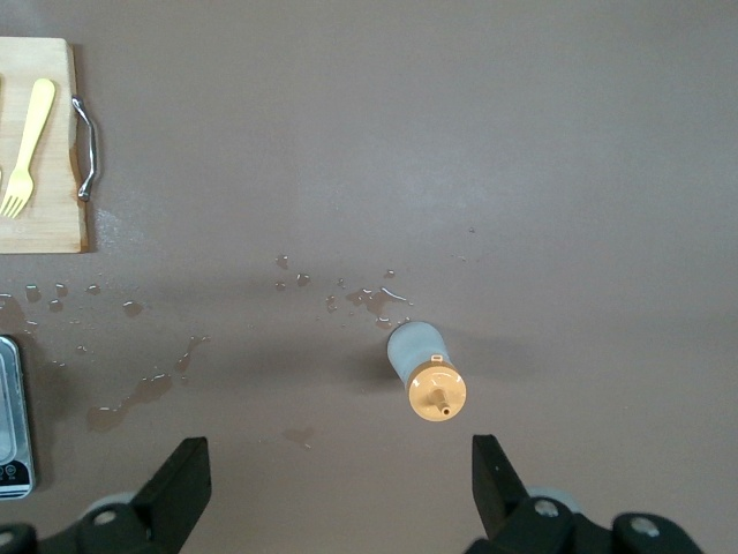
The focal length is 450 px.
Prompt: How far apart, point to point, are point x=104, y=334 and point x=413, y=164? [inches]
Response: Around 17.1 inches, point to point.

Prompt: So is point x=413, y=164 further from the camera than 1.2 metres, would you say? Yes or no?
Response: No.

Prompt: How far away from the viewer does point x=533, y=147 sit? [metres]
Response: Its depth is about 0.541 metres.

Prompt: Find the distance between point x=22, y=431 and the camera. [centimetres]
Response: Point x=22, y=431 sits about 53.1 centimetres away.

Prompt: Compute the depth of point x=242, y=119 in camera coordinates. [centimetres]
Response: Depth: 52.5 centimetres.

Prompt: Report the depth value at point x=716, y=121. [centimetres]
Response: Around 54.5 centimetres.

